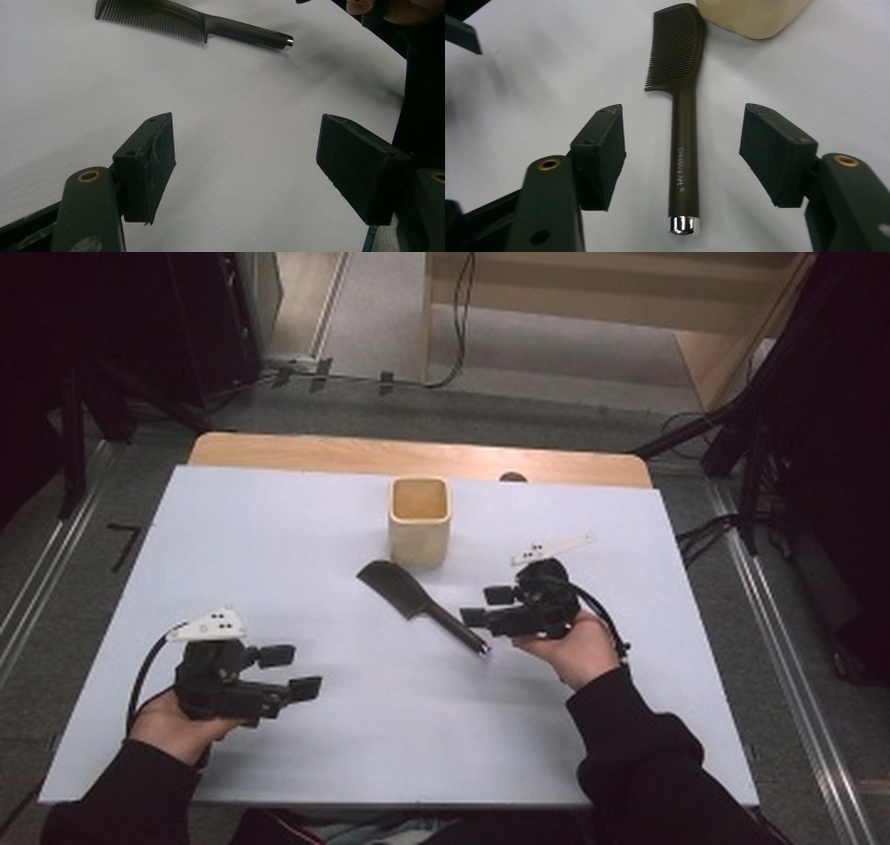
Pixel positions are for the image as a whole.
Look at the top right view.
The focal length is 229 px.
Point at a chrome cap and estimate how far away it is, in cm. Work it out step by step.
Position in the image: (684, 224)
Opposite edges: (671, 225), (698, 225)
Apparent span = 698 - 671 = 27 px
Real span: about 1.5 cm
Depth = focal length * real span / apparent span = 229 * 1.5 / 27 = 12.7 cm
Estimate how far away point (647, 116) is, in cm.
19.1
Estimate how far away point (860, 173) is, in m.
0.066
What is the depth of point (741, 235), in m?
0.134
